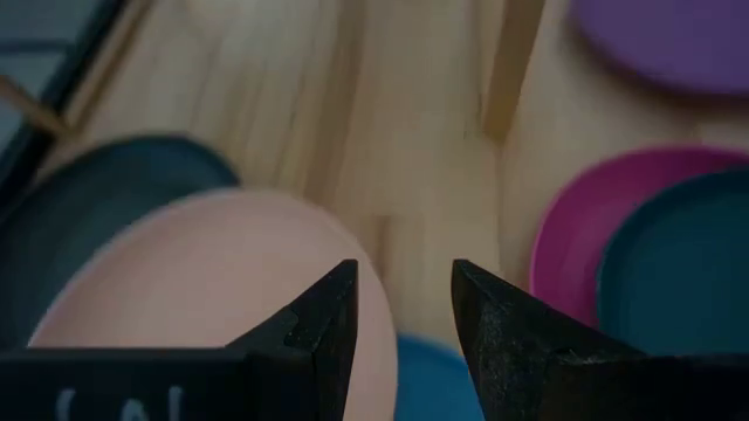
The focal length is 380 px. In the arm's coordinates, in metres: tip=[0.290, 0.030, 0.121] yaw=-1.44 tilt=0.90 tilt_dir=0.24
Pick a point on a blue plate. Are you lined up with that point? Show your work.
Blue plate: at (438, 398)
Spot straight below the gripper: (426, 355)
Gap right in the picture ≈ 0.004 m
Gap up in the picture ≈ -0.022 m
Picture right, in the arm's axes = (cos(yaw), sin(yaw)) = (cos(-1.44), sin(-1.44)) = (0.130, -0.991)
Picture up, in the arm's axes = (-sin(yaw), cos(yaw)) = (0.991, 0.130)
Move = gap right · picture right + gap up · picture up = 0.004 · (0.130, -0.991) + (-0.022) · (0.991, 0.130) = (-0.021, -0.007) m
Goal = tip + move = (0.290, 0.030) + (-0.021, -0.007) = (0.269, 0.023) m
Length of the move = √((-0.021)² + (-0.007)²) = 0.022 m
Lined up (within 0.02 m)? 0.022 ≥ 0.02, so no
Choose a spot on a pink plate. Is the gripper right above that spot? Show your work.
Pink plate: at (602, 197)
Spot straight below the gripper: (426, 355)
Gap right in the picture ≈ 0.119 m
Gap up in the picture ≈ 0.094 m
Picture right, in the arm's axes = (cos(yaw), sin(yaw)) = (cos(-1.44), sin(-1.44)) = (0.130, -0.991)
Picture up, in the arm's axes = (-sin(yaw), cos(yaw)) = (0.991, 0.130)
Move = gap right · picture right + gap up · picture up = 0.119 · (0.130, -0.991) + 0.094 · (0.991, 0.130) = (0.109, -0.106) m
Goal = tip + move = (0.290, 0.030) + (0.109, -0.106) = (0.399, -0.076) m
Length of the move = √(0.109² + (-0.106)²) = 0.152 m
Lined up (within 0.02 m)? 0.152 ≥ 0.02, so no
